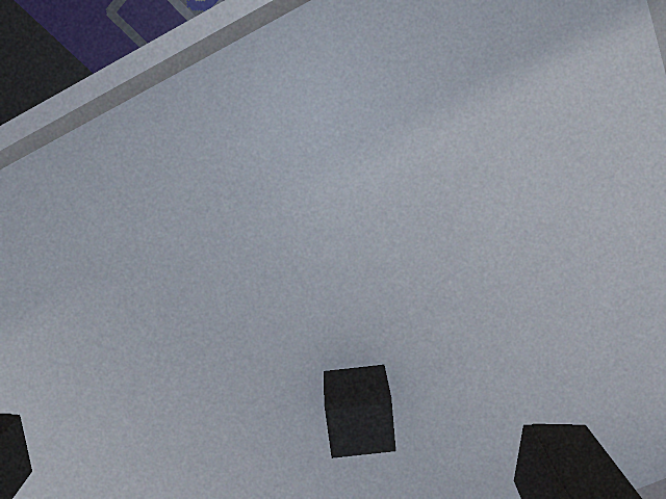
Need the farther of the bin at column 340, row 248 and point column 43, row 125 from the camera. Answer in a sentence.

The more distant is the bin at column 340, row 248.

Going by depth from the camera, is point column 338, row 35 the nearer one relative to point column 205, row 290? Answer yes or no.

Yes.

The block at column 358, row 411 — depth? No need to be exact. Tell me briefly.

About 18 cm from the camera.

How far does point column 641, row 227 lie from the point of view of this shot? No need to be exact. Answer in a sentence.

That's 19 cm.

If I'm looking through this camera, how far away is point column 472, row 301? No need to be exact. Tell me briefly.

Maybe 20 cm.

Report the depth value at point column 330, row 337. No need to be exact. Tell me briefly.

About 20 cm.

